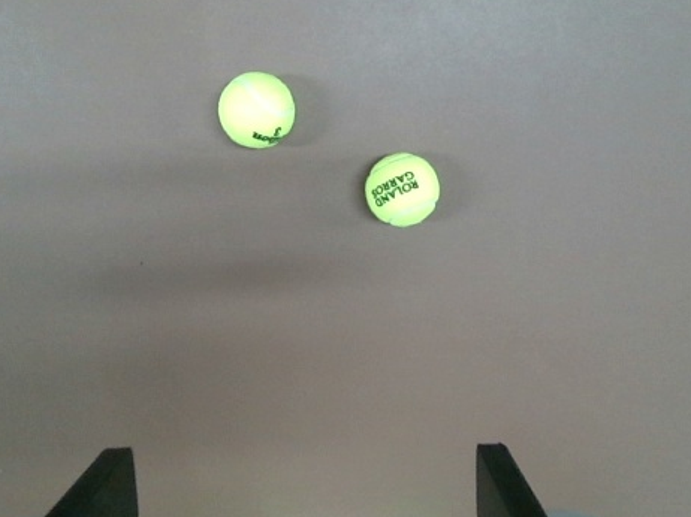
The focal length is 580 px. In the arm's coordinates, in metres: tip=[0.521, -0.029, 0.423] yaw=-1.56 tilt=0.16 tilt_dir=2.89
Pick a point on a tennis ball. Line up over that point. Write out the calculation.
Tennis ball: pixel (256, 103)
Going straight down, the gripper lands at: (346, 190)
Offset right in the picture ≈ -0.075 m
Offset up in the picture ≈ 0.088 m
Picture right, in the arm's axes = (cos(yaw), sin(yaw)) = (cos(-1.56), sin(-1.56)) = (0.011, -1.000)
Picture up, in the arm's axes = (-sin(yaw), cos(yaw)) = (1.000, 0.011)
Move = offset right * picture right + offset up * picture up = -0.075 * (0.011, -1.000) + 0.088 * (1.000, 0.011) = (0.087, 0.076) m
New position = tip + move = (0.521, -0.029) + (0.087, 0.076) = (0.608, 0.047) m
Distance to move = sqrt(0.087^2 + 0.076^2) = 0.116 m
Lined up already (within 0.02 m)? 0.116 >= 0.02, so no
